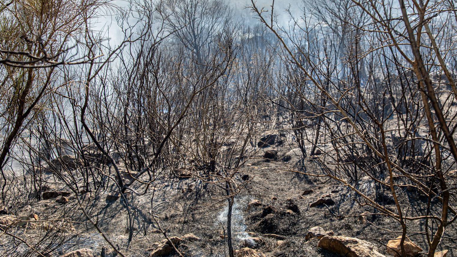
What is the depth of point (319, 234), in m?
2.982
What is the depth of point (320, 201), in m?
3.893
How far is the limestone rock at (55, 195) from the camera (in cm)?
433.6
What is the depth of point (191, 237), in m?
3.008
